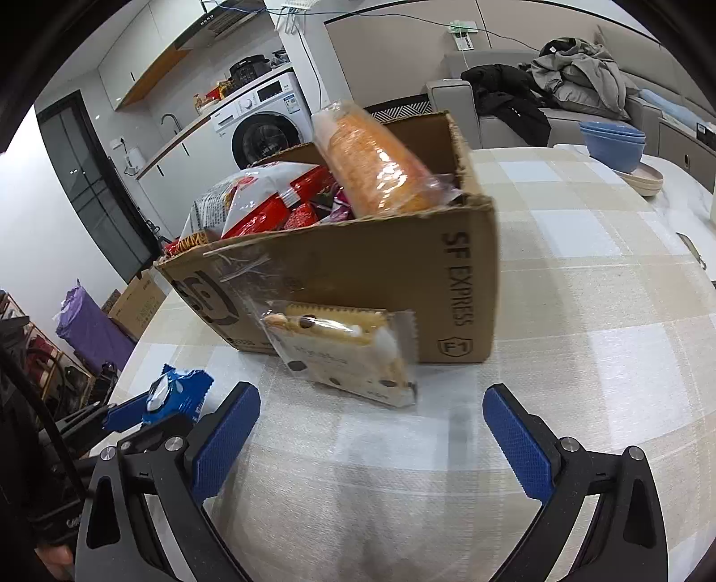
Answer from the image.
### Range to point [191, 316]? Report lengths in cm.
30.3 cm

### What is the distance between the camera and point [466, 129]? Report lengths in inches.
41.2 in

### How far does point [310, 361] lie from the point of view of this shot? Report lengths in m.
0.152 m

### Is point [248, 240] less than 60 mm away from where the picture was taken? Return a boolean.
False

